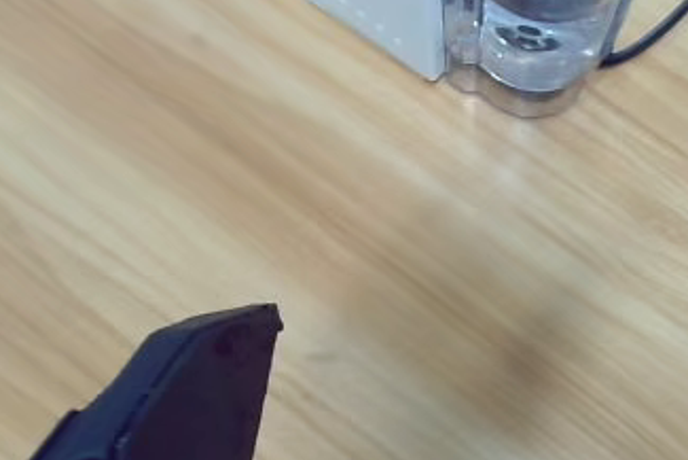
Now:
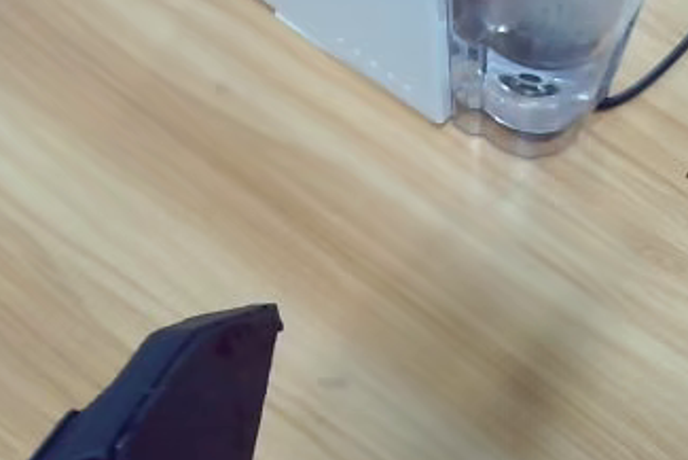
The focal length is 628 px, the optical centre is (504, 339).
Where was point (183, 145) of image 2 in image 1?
[157, 102]
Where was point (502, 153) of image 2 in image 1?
[499, 113]
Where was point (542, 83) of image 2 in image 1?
[543, 37]
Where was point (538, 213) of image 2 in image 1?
[537, 178]
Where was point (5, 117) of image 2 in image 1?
out of view
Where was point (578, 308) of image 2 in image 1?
[578, 279]
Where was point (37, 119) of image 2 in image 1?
[0, 74]
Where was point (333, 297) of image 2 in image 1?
[320, 267]
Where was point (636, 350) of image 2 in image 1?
[637, 324]
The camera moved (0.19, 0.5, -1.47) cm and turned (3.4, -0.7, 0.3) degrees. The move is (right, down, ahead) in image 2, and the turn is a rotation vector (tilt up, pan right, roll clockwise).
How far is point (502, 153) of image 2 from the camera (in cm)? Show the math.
Match in image 1: (499, 113)
Lens distortion: small
Corrected for the turn = (499, 113) rotated by (-3.4, 0.7, -0.3) degrees = (506, 154)
Disparity in x = 506 − 502 = 4 px, too small to triangulate
Estimated depth ≈ 36.2 cm
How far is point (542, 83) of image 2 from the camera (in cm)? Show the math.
Match in image 1: (543, 37)
Lens distortion: small
Corrected for the turn = (543, 37) rotated by (-3.4, 0.7, -0.3) degrees = (548, 81)
Disparity in x = 548 − 542 = 6 px, too small to triangulate
Estimated depth ≈ 30.2 cm
